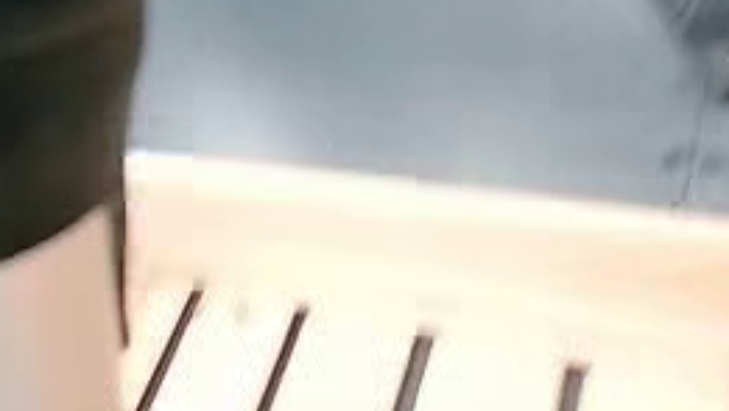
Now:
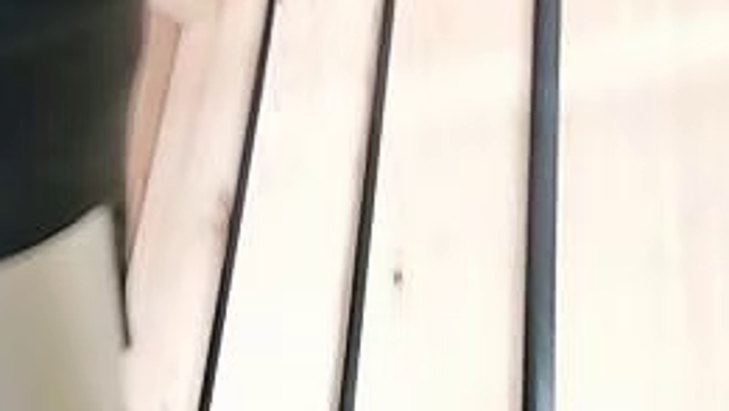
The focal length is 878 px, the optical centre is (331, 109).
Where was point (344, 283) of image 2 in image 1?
out of view
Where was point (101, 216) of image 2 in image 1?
on the gripper
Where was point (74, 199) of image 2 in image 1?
on the gripper
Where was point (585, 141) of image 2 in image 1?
out of view
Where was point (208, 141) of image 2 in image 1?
out of view
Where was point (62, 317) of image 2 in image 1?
on the gripper
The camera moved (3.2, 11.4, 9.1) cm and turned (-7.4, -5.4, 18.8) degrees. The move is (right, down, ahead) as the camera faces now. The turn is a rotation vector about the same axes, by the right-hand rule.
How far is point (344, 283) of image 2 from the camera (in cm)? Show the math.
Same point in image 1: out of view, so can't triangulate
Depth ≈ 31.2 cm
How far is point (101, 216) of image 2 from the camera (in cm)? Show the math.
Same point in image 1: it moves with the camera, so can't triangulate
Depth ≈ 6.6 cm
